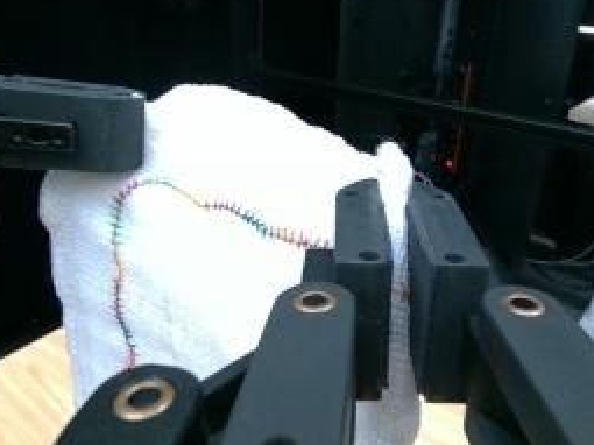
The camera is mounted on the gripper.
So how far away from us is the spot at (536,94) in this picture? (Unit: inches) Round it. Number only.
56
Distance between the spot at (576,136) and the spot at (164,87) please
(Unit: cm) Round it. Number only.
103
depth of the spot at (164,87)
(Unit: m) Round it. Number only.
1.40
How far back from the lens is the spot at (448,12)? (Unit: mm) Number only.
1819
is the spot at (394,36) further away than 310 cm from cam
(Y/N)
N
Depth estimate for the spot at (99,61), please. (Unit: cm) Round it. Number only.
126
